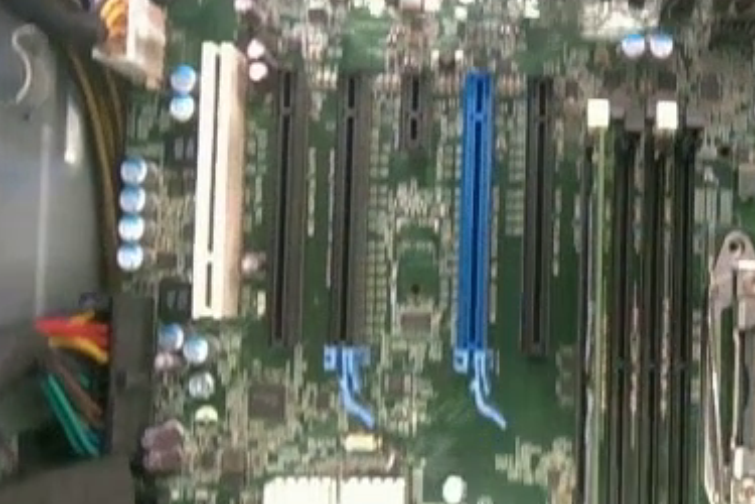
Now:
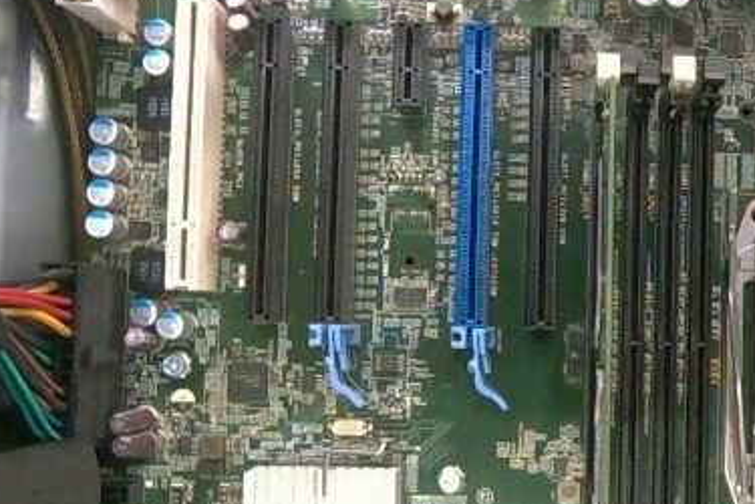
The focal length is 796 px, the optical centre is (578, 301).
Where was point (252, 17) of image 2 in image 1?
[271, 65]
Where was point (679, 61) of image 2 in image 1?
[662, 107]
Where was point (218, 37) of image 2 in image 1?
[239, 84]
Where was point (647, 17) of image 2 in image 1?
[633, 64]
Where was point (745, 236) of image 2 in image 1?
[723, 267]
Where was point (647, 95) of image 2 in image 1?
[633, 140]
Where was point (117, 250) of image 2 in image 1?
[146, 280]
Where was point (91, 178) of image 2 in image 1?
[122, 214]
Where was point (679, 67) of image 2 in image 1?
[662, 113]
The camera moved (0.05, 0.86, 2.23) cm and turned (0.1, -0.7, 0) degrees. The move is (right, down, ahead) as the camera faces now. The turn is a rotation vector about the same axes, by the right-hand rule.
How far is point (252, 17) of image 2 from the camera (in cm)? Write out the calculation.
Match in image 1: (271, 65)
Lens distortion: small
Without the rotation = (271, 65) rotated by (-0.1, 0.7, 0) degrees = (282, 68)
Parallax in y = 68 - 17 = 51 px
Pixels from centre = 68 - 301 = -233 px
Depth = (focal length * move down - pixels from centre * move ahead) / parallax = (796 * 0.86 - (-233) * 2.23) / 51 = (684.56 - (-519.59)) / 51 = 1204.15 / 51 = 23.6 cm
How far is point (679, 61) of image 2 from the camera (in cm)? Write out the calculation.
Match in image 1: (662, 107)
Lens distortion: small
Without the rotation = (662, 107) rotated by (-0.1, 0.7, 0) degrees = (672, 108)
Parallax in y = 108 - 61 = 47 px
Pixels from centre = 108 - 301 = -193 px
Depth = (focal length * move down - pixels from centre * move ahead) / parallax = (796 * 0.86 - (-193) * 2.23) / 47 = (684.56 - (-430.39)) / 47 = 1114.95 / 47 = 23.7 cm
